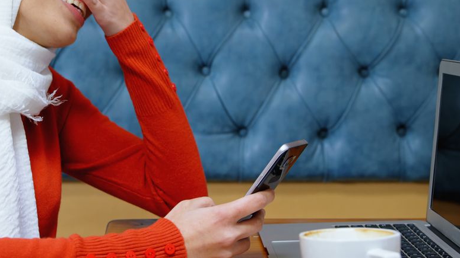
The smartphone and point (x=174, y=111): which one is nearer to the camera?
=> The smartphone.
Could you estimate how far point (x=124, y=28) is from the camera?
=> 4.8 ft.
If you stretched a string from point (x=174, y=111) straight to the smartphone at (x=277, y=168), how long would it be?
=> 1.0 ft.
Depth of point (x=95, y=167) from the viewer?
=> 5.3 ft.
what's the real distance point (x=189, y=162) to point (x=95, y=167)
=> 0.6 ft.
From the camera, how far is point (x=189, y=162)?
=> 5.0 ft.
